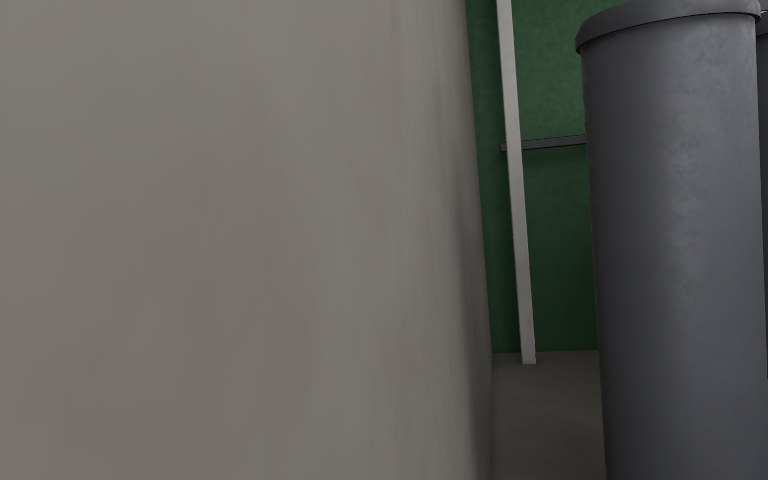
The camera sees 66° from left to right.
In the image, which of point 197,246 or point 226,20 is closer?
point 197,246

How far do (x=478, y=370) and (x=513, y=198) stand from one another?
6.598ft

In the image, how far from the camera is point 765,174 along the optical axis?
5.395 feet

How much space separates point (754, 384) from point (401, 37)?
1.187 meters

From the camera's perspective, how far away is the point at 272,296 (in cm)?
33.3

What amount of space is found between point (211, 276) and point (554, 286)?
4.532 meters

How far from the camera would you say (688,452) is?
1.423 m

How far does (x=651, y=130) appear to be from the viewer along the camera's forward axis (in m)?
1.378

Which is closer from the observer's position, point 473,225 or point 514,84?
point 473,225

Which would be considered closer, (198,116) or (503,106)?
(198,116)

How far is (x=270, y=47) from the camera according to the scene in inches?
14.09

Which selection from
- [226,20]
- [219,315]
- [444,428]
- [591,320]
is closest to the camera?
[219,315]

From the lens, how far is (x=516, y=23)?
14.513 ft

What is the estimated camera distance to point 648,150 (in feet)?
4.552

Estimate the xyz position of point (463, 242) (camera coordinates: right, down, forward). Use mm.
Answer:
(281, 9, 2104)

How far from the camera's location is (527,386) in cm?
390.1

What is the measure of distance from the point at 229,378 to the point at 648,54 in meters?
1.370

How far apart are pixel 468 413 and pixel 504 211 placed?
3.004m

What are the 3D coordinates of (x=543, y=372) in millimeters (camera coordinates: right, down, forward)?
(1110, 922, 4147)

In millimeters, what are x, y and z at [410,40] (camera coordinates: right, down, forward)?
(46, -345, 1030)

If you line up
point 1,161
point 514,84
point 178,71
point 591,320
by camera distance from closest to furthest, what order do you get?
point 1,161
point 178,71
point 514,84
point 591,320

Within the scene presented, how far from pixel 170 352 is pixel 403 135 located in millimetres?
678

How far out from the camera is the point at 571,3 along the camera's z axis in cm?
434.0
